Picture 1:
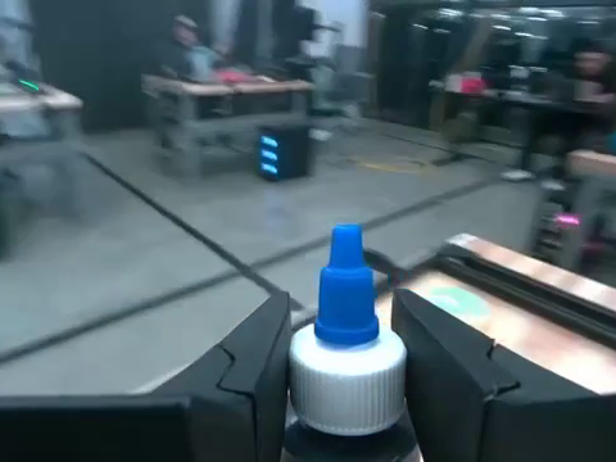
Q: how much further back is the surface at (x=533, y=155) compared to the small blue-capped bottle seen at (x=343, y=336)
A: 4.54 metres
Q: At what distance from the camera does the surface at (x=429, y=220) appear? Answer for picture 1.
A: 3.41 metres
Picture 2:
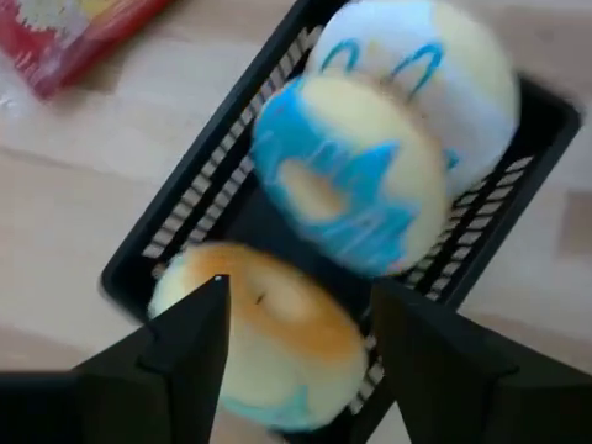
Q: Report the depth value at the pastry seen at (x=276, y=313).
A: 0.14 metres
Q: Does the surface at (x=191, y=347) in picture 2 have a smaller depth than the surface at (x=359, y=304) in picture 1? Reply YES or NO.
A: YES
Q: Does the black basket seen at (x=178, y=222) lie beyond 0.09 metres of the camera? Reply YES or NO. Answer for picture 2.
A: YES
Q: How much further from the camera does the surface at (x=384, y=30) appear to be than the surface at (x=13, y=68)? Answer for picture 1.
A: 2.70 metres
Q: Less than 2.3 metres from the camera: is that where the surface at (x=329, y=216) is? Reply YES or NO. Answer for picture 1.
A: NO
